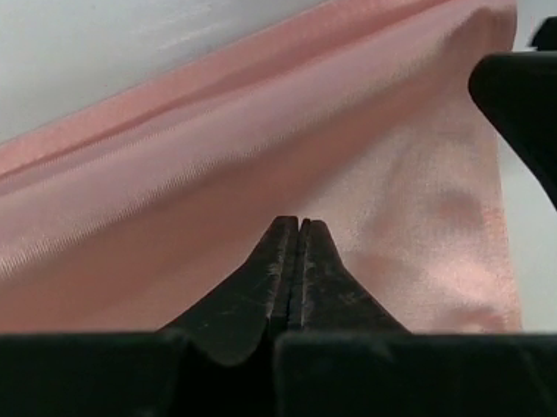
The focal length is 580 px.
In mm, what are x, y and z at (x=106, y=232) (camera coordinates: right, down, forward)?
(-45, 6, 157)

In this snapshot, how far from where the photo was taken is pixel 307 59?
0.534ft

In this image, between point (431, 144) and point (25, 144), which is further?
point (431, 144)

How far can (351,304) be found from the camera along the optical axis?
0.088 m

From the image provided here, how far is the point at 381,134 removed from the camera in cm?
17.8

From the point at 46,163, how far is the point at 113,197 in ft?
0.060

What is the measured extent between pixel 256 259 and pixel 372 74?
7.9 cm

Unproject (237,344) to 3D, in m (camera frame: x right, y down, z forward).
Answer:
(-0.005, 0.016, 0.072)

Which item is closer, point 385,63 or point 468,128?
point 385,63

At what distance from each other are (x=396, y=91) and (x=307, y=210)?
0.046 metres

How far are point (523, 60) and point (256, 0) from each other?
7.1 cm

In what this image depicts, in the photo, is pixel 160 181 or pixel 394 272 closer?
pixel 160 181

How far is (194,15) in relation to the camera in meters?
0.146

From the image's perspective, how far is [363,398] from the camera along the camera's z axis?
3.2 cm

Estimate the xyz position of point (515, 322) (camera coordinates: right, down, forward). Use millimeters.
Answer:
(100, 48, 238)

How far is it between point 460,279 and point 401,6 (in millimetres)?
109

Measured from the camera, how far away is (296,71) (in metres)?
0.161

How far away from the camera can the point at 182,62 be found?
0.150 m

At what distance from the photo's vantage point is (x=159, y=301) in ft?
0.583

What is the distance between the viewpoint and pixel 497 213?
0.702 feet

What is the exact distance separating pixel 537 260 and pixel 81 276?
178mm

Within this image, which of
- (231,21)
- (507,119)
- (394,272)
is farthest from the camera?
(394,272)

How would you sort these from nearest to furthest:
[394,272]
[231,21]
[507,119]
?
[507,119], [231,21], [394,272]
